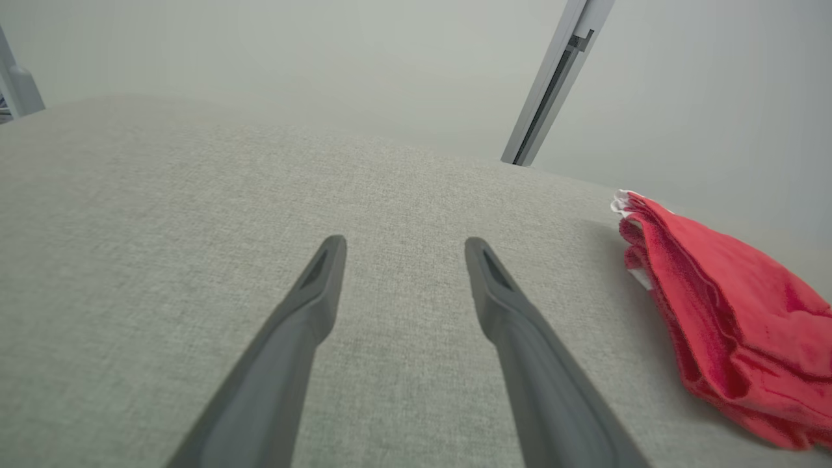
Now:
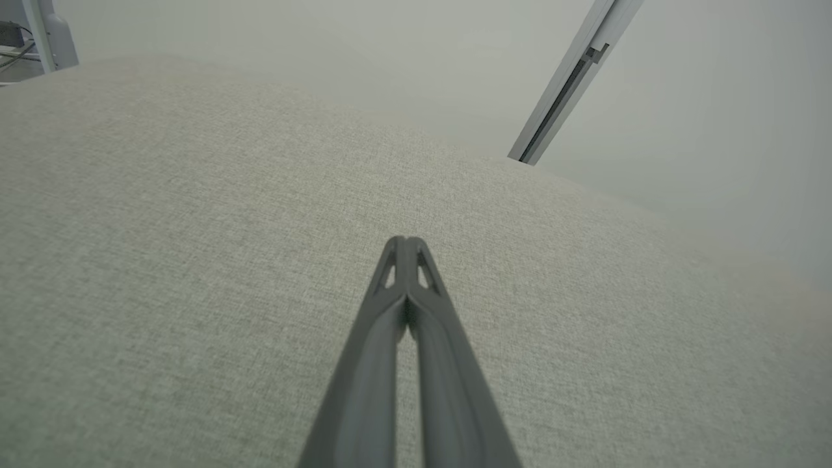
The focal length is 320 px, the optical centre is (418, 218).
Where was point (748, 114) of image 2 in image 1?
[748, 86]
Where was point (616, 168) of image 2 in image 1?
[616, 158]
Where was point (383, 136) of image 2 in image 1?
[360, 157]
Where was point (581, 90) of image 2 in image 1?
[570, 81]
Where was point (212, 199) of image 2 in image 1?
[147, 263]
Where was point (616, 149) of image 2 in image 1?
[614, 138]
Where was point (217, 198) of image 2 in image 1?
[154, 262]
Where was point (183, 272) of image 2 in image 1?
[102, 371]
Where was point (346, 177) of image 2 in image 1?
[316, 213]
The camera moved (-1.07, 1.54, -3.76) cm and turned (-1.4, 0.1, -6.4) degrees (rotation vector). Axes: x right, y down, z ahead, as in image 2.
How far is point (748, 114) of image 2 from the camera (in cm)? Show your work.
In image 1: (748, 86)
Lens distortion: too large to triangulate
Estimated depth ~ 60.3 cm
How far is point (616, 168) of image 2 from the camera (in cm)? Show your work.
In image 1: (616, 158)
Lens distortion: small
With the camera's turn undone = (616, 158) rotated by (1.4, -0.1, 6.4) degrees = (622, 172)
Disparity in x = 622 - 616 = 6 px, too small to triangulate
Estimated depth ~ 70.3 cm
